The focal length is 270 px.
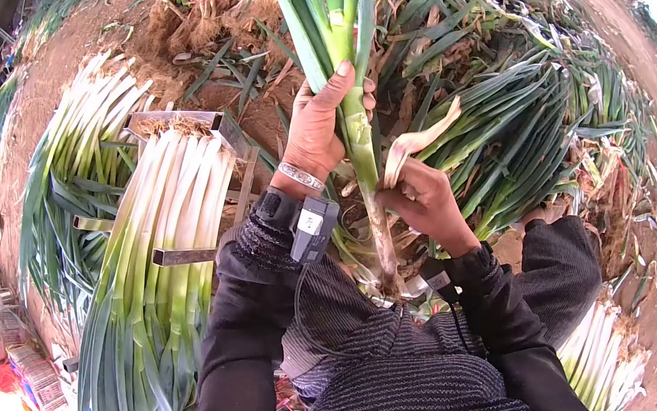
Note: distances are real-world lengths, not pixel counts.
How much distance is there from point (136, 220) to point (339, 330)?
46.7cm

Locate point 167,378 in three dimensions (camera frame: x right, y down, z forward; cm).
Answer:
(-35.5, 36.0, 40.4)

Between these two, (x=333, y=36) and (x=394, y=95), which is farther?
(x=394, y=95)

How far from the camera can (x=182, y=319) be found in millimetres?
447

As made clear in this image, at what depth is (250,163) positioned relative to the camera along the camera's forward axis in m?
0.627

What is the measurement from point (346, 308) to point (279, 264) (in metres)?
0.154

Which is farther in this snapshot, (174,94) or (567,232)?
(174,94)

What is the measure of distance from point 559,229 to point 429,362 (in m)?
0.537

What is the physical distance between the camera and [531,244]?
1.741ft

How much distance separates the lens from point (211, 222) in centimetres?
55.9

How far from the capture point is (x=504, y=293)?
0.273 m

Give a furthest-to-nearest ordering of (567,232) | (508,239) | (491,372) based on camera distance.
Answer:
(508,239)
(567,232)
(491,372)

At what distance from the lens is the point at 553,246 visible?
0.452 meters

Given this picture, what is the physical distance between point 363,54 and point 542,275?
52.2 cm

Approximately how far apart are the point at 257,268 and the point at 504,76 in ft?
2.912

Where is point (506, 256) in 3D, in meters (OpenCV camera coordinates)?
(0.586, 0.164, 0.729)

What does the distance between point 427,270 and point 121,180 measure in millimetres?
1011

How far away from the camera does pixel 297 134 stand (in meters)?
0.284

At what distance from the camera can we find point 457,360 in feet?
0.808

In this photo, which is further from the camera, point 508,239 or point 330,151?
point 508,239

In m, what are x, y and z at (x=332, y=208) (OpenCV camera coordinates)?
(0.004, 0.003, 0.268)

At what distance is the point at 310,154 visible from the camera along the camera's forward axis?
285mm

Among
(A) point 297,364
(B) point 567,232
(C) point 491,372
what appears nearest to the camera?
(C) point 491,372
